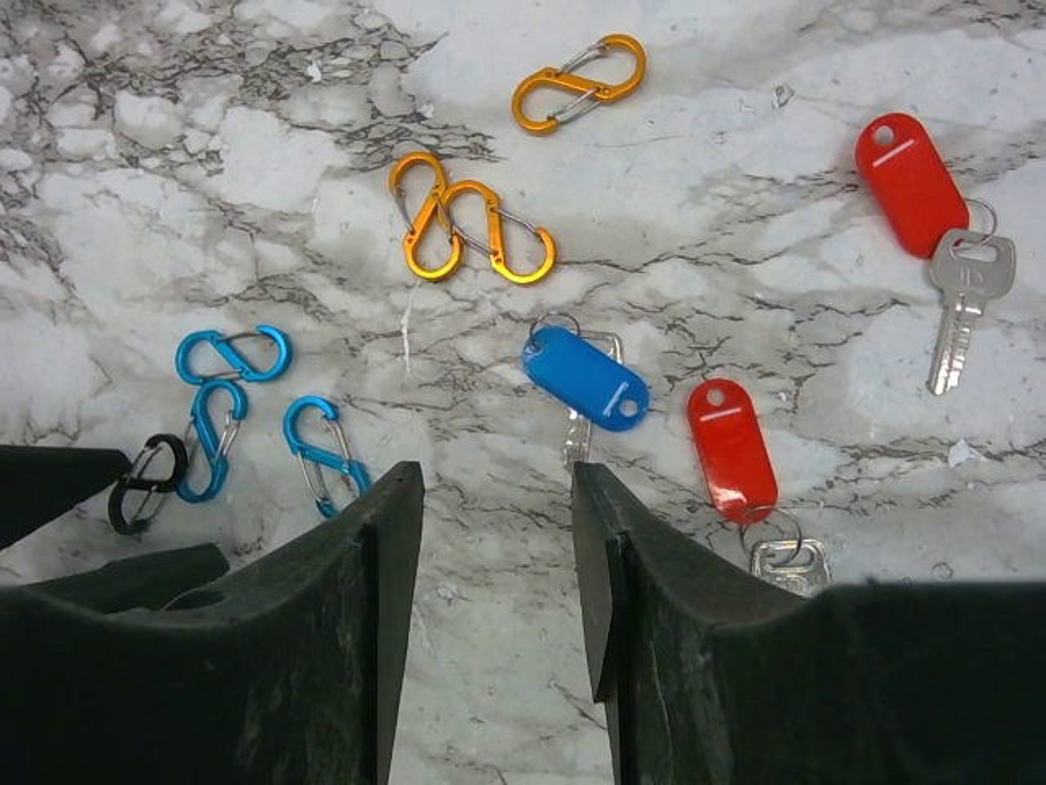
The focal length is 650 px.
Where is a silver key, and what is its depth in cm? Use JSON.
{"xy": [971, 282], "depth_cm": 20.3}
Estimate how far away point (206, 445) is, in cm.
26.0
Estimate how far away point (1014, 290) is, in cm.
20.1
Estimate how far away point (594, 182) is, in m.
0.235
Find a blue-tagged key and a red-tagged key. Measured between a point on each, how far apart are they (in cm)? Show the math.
Blue-tagged key: pixel (564, 363), depth ≈ 22.6 cm
Red-tagged key: pixel (902, 167), depth ≈ 20.1 cm
Difference in the image plane ≈ 12.2 cm
Depth difference = 22.6 - 20.1 = 2.5 cm
Total distance = √(difference in the image plane² + depth difference²) = √(12.2² + 2.5²) = 12.5 cm
